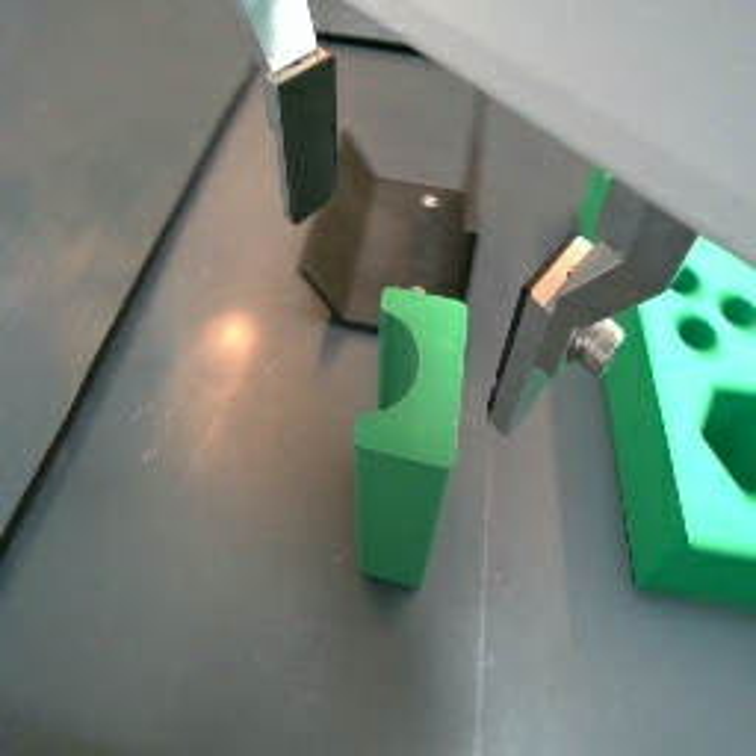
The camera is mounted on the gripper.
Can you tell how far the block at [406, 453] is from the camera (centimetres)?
15.9 cm
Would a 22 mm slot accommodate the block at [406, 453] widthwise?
No
